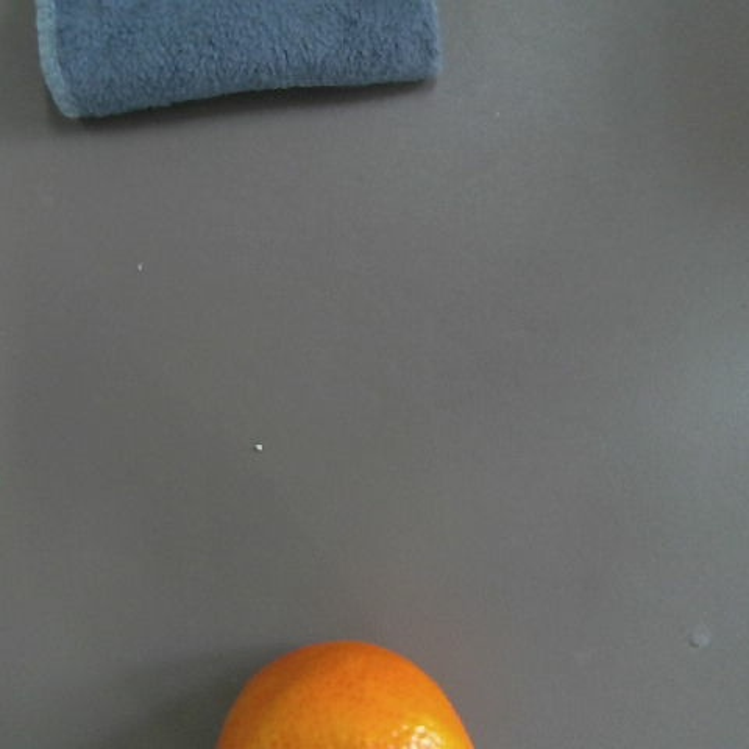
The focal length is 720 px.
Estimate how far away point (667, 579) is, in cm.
21.7
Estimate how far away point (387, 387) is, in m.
0.23
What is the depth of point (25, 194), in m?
0.23
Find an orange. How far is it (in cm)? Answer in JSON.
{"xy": [331, 695], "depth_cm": 17.5}
